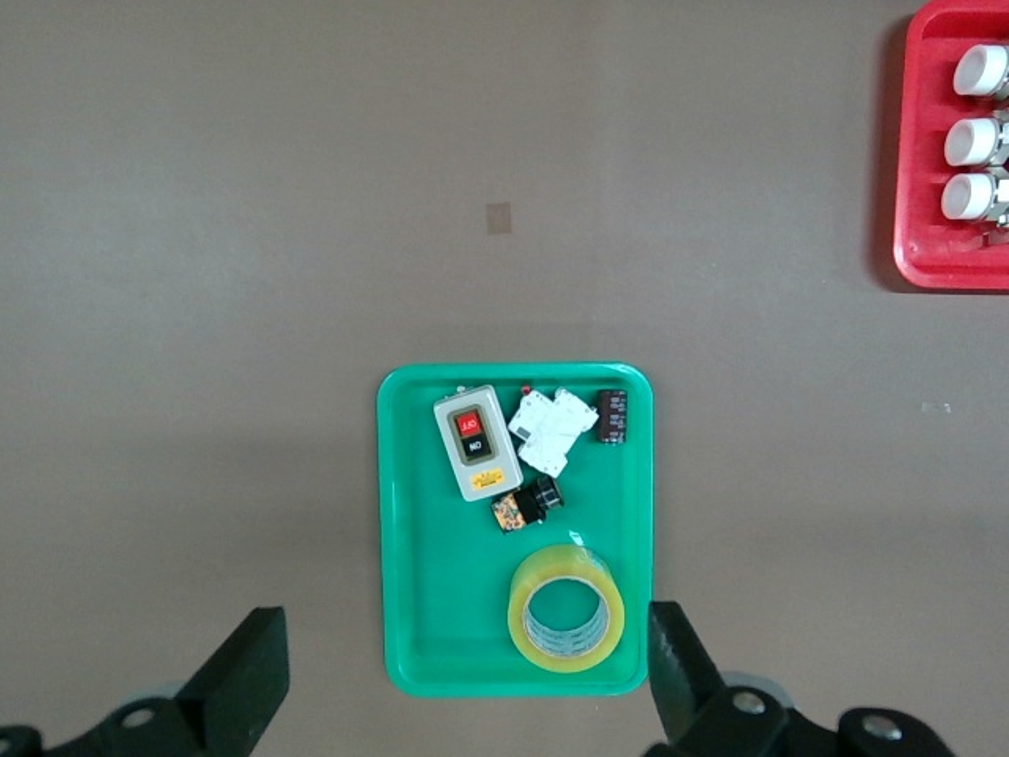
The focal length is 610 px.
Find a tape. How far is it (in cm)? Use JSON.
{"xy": [576, 650], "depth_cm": 58.9}
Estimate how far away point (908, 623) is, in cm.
62.5
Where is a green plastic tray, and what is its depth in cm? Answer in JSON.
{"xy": [450, 563], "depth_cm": 62.2}
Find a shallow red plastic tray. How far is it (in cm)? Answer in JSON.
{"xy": [940, 253], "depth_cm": 59.1}
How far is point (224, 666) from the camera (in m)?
0.121
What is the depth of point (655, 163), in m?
0.587
